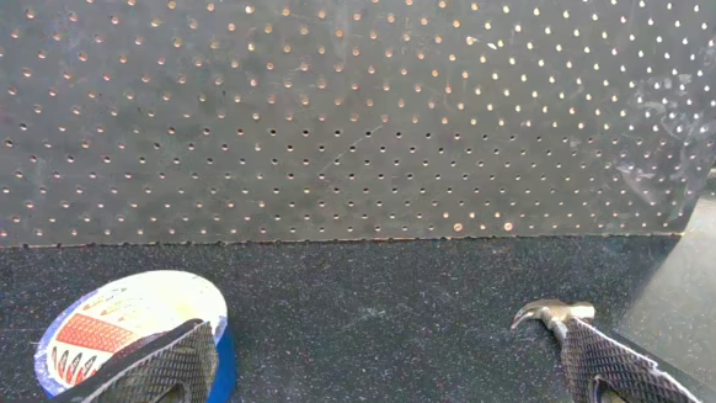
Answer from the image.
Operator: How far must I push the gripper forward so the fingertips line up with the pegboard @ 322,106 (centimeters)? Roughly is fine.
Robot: 24 cm
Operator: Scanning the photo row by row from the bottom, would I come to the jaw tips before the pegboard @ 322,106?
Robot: yes
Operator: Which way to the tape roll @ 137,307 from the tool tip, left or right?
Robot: left
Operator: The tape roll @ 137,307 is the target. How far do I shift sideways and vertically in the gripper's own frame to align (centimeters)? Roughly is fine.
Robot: left 16 cm, then down 11 cm
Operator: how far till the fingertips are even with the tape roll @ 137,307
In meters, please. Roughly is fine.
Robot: 0.12 m
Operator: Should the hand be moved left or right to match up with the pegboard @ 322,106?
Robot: left
